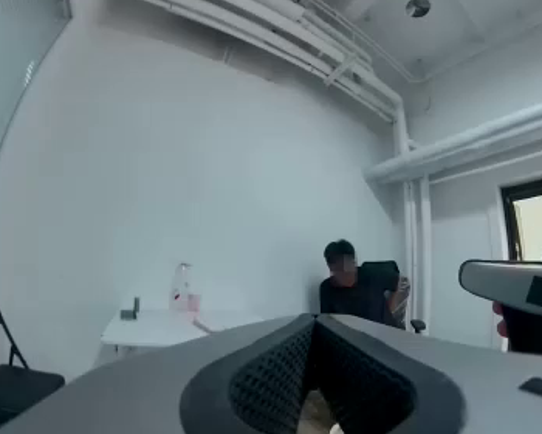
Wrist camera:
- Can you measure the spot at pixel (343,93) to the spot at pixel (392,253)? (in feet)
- 6.6 ft
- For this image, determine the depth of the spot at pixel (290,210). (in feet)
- 6.4 ft
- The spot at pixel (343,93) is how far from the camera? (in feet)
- 8.1 ft
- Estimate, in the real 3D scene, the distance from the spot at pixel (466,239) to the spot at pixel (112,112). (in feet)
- 10.2 ft
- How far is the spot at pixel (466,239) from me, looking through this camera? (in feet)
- 5.7 ft
